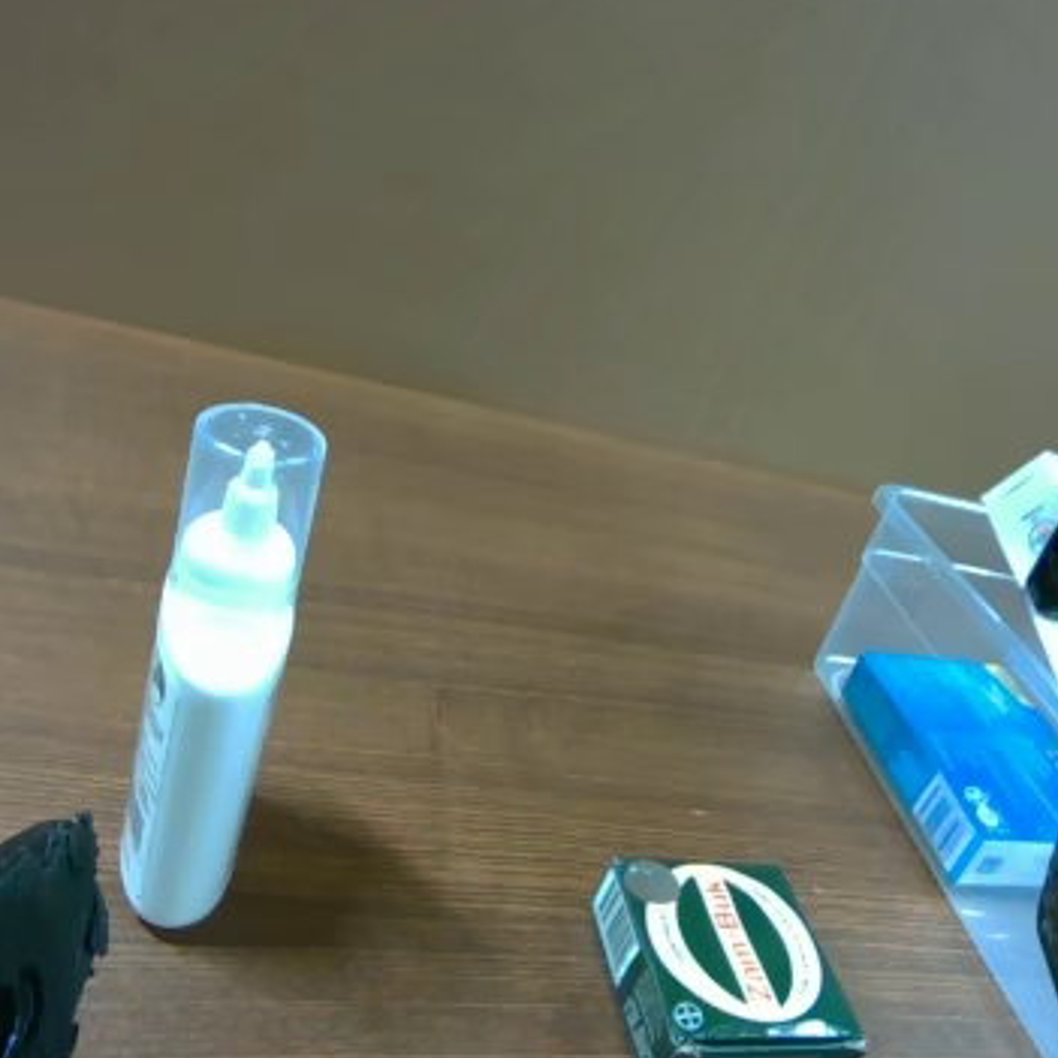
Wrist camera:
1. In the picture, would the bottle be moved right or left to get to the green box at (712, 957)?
Right
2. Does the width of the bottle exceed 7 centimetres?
Nope
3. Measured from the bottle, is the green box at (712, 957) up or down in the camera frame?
Down
